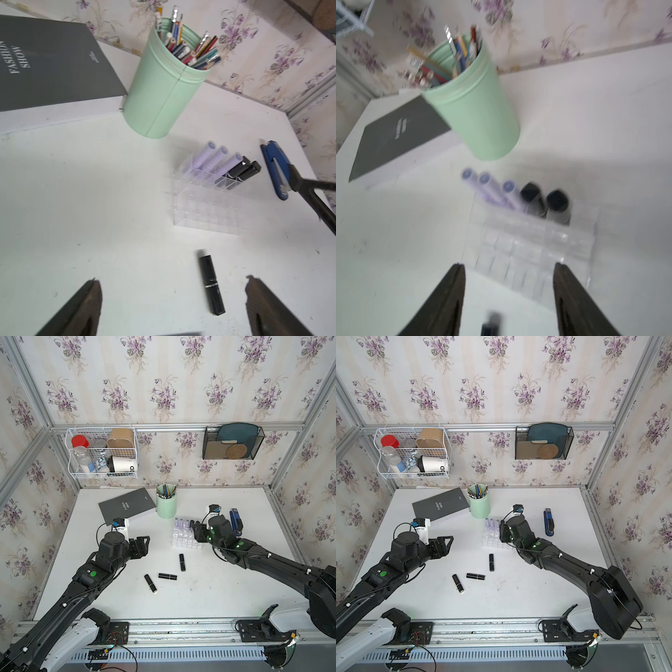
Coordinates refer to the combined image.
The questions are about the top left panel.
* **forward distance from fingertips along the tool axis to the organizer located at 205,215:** 24.2 centimetres
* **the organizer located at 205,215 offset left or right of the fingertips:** right by 5.7 centimetres
